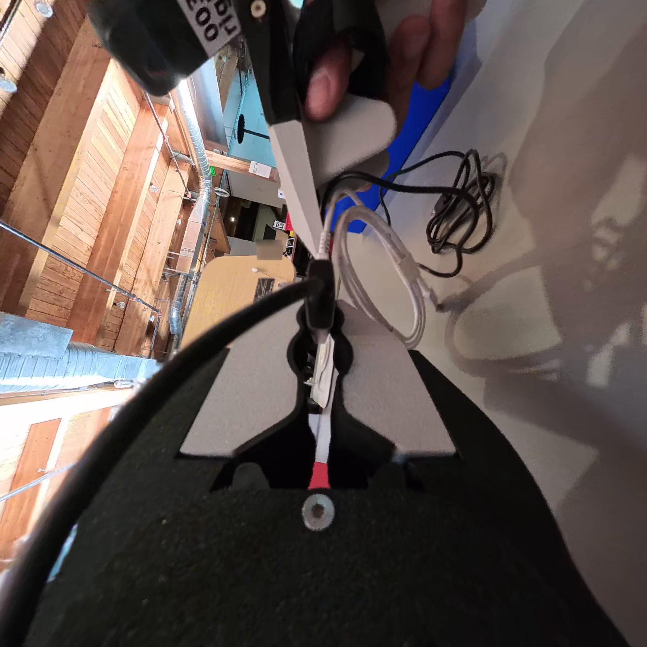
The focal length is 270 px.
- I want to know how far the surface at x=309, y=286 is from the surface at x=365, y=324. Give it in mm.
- ~32 mm.
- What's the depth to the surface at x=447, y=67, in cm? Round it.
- ~14 cm.
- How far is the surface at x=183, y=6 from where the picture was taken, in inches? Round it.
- ~6 in.
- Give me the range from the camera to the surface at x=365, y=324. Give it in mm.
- ~107 mm.
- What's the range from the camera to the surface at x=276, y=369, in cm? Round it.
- ~9 cm.
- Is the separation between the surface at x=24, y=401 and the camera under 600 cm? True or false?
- True.
